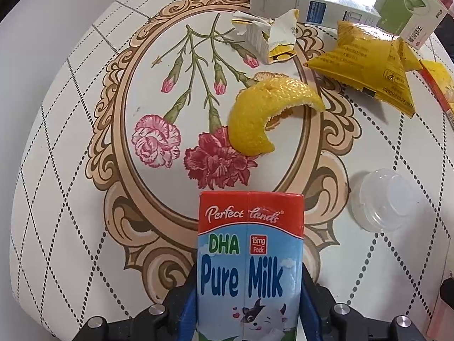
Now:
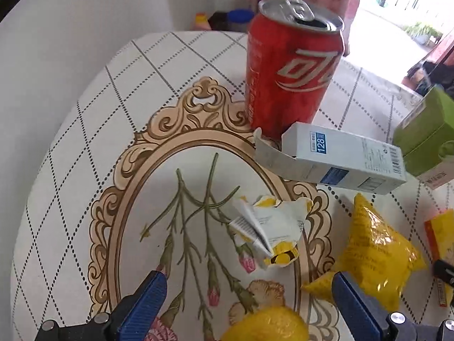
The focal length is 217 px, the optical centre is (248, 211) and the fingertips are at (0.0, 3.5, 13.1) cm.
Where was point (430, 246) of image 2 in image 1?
[427, 81]
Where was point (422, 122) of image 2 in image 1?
out of view
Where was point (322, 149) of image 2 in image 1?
out of view
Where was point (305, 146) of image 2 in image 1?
out of view
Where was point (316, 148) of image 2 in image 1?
out of view
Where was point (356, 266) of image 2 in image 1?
[348, 54]
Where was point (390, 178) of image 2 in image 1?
[364, 12]
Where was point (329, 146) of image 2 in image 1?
out of view
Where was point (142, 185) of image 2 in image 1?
[155, 39]
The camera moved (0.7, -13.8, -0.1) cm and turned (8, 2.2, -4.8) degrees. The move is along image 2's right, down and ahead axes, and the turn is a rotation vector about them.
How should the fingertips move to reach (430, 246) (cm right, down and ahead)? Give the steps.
Same point in image 1: (427, 81)
Lens distortion: too large to triangulate
Depth ≈ 16.6 cm
Right of the camera ≈ 19.2 cm
Down from the camera ≈ 3.7 cm
Offset = (right, down, depth) − fingertips = (19.2, 3.7, 16.6) − (0.0, 3.5, 13.1) = (19.2, 0.2, 3.5) cm
Would the fingertips close on that exact spot? no
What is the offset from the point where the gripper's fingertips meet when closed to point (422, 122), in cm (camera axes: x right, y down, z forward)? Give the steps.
Same point in image 1: out of view, so can't triangulate
Depth ≈ 13.6 cm
Right of the camera ≈ 15.7 cm
Down from the camera ≈ -7.9 cm
Offset = (right, down, depth) − fingertips = (15.7, -7.9, 13.6) − (0.0, 3.5, 13.1) = (15.7, -11.4, 0.5) cm
Would the fingertips close on that exact spot? no
